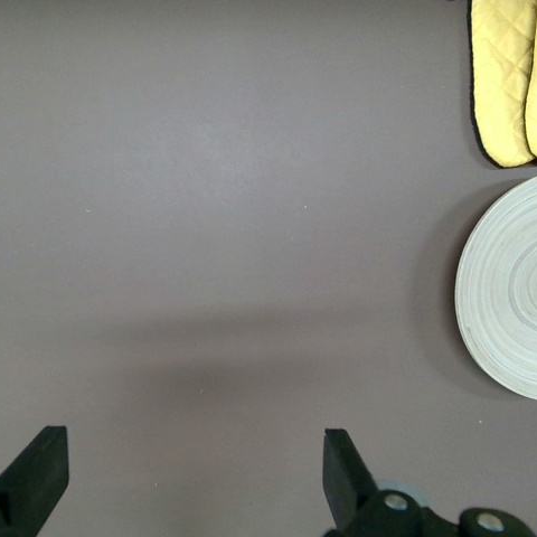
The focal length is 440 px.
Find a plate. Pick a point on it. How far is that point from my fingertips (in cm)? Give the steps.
Where the fingertips would meet: at (197, 437), depth: about 16.4 cm
Plate: at (518, 269), depth: about 55.2 cm
Ahead = object depth - fingertip depth = 55.2 - 16.4 = 38.8 cm
Right of the fingertips: about 38.7 cm
Down from the fingertips: about -6.8 cm
Distance = sqrt(ahead^2 + right^2 + down^2) = sqrt(38.8^2 + 38.7^2 + (-6.8)^2) = 55.2 cm
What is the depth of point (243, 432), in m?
0.59
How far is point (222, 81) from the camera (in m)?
0.54
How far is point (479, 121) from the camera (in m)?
0.53
